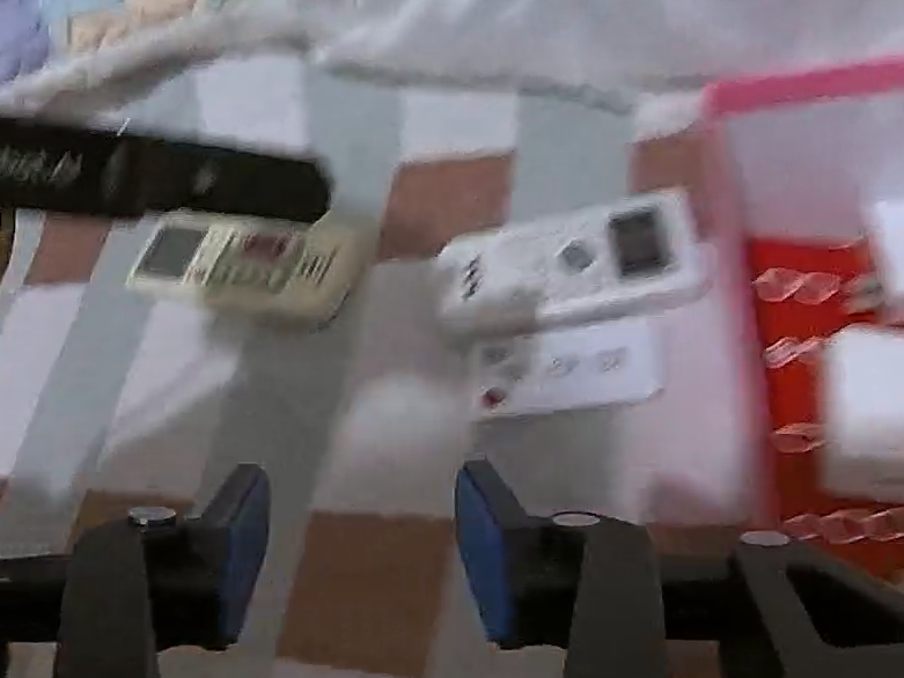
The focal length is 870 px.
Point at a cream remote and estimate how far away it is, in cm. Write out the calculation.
Pixel: (615, 258)
Opposite edges: (440, 300), (698, 241)
Size in the image = √((698 - 440)² + (300 - 241)²) = 265 px
True size ≈ 12.3 cm
Distance = focal length × true size / size in the image = 870 × 12.3 / 265 = 40.4 cm
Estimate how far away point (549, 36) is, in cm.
43.1
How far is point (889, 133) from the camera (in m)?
0.286
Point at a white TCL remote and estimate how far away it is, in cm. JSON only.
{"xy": [267, 269], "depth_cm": 45.7}
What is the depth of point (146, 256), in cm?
50.7
